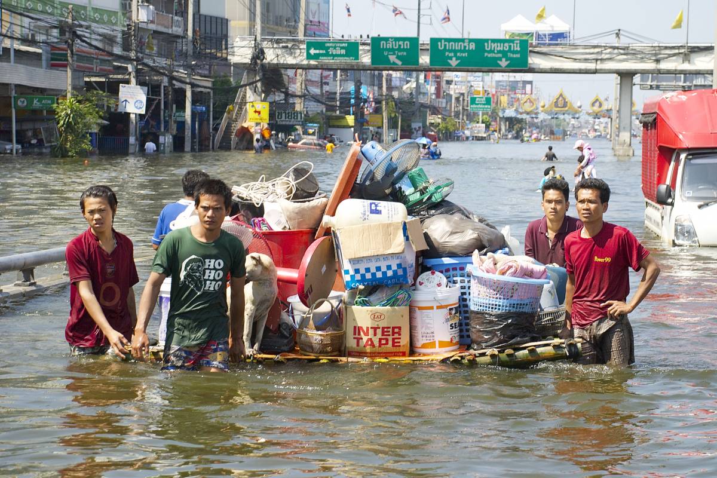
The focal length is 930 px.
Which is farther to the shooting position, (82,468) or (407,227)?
(407,227)

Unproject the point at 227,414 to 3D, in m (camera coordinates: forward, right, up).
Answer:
(6.10, -0.86, -1.15)

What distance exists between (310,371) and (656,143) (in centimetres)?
1096

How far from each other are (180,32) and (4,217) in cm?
4864

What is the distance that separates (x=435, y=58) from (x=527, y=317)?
47050 mm

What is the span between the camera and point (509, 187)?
32406mm

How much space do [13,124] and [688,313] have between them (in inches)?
1409

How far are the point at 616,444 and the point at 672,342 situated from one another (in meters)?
3.58

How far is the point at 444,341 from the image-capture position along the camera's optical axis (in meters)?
7.10

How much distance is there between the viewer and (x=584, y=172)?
22641 millimetres

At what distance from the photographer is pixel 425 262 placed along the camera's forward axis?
7.43 m

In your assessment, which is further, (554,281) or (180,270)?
(554,281)

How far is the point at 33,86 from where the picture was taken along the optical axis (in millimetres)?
41938

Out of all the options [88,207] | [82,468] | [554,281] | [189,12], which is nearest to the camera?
[82,468]

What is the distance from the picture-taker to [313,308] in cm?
731

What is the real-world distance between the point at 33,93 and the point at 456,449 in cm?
4294

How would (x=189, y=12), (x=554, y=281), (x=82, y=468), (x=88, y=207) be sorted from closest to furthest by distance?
(x=82, y=468) < (x=88, y=207) < (x=554, y=281) < (x=189, y=12)

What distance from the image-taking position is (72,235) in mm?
16156

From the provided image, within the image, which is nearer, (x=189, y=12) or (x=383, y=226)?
(x=383, y=226)

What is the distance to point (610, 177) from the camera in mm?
37938

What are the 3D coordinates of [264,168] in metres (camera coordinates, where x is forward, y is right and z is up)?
(39.12, -3.95, 2.99)

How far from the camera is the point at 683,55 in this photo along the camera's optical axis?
5275 cm

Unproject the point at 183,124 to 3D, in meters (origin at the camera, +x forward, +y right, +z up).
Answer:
(59.16, -11.19, 7.30)
